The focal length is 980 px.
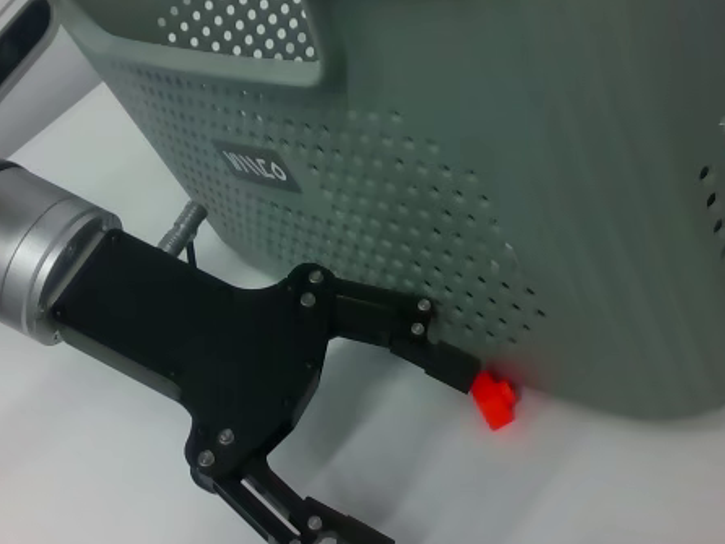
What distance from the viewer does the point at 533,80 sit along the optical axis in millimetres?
248

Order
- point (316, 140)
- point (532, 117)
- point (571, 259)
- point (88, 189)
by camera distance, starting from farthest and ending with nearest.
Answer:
point (88, 189) → point (316, 140) → point (571, 259) → point (532, 117)

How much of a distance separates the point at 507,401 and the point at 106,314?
0.153 metres

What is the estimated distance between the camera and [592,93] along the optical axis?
0.249m

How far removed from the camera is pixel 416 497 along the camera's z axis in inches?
14.81

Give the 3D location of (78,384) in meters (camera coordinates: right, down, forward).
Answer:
(-0.155, 0.061, 0.535)

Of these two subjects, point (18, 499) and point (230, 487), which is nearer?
point (230, 487)

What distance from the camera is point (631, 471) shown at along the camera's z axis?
1.128 feet

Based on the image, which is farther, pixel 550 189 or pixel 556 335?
pixel 556 335

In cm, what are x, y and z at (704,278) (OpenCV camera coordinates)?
(10.0, 0.2, 29.7)

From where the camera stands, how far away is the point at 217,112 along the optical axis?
0.381 metres

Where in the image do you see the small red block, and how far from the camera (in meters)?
(496, 398), 0.377 meters

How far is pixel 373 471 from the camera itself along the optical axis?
0.395 metres

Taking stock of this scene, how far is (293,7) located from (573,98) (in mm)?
358

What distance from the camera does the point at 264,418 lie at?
1.047 feet

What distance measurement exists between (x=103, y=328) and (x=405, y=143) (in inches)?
4.90

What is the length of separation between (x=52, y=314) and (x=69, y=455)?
17.1cm

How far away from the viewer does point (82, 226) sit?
0.345m
